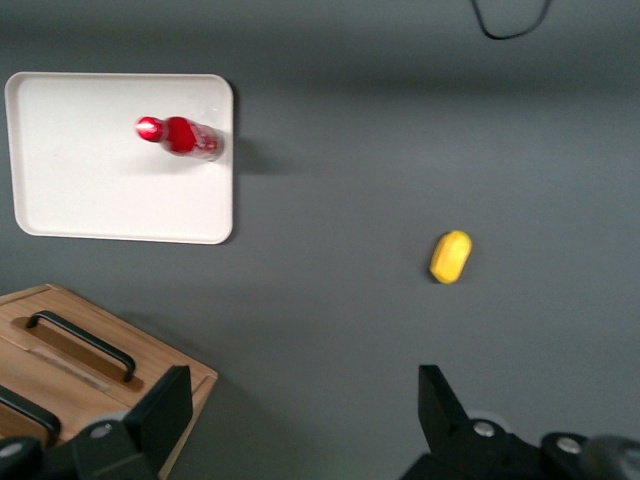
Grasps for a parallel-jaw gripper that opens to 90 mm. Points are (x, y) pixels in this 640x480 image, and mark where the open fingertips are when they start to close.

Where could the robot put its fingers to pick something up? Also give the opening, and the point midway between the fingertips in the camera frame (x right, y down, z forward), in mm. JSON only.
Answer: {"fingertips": [[428, 246], [467, 263]], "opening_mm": 66, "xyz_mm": [192, 23, 598]}

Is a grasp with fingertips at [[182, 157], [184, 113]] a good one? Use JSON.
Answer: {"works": false, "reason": "slips"}

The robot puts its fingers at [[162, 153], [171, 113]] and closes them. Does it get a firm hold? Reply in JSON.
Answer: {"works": true}

